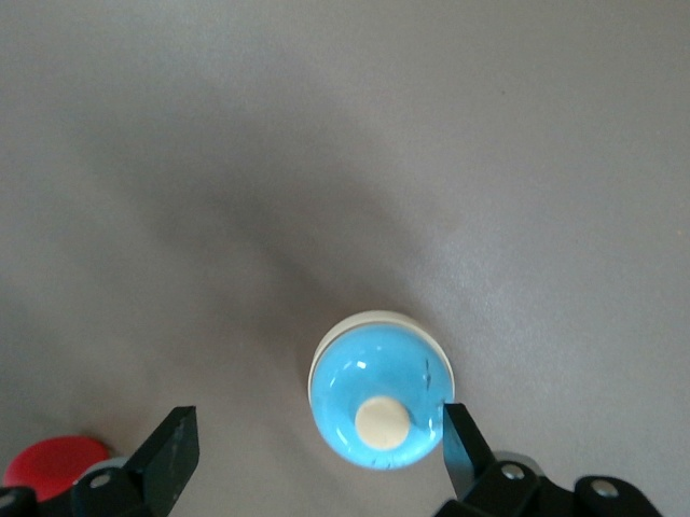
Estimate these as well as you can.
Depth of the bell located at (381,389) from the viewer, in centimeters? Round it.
15 cm
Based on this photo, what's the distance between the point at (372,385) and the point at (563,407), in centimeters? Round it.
10 cm
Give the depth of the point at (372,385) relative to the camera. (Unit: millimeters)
156 mm
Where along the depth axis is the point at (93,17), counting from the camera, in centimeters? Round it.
18 cm
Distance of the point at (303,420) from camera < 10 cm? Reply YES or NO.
NO
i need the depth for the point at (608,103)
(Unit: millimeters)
177 mm
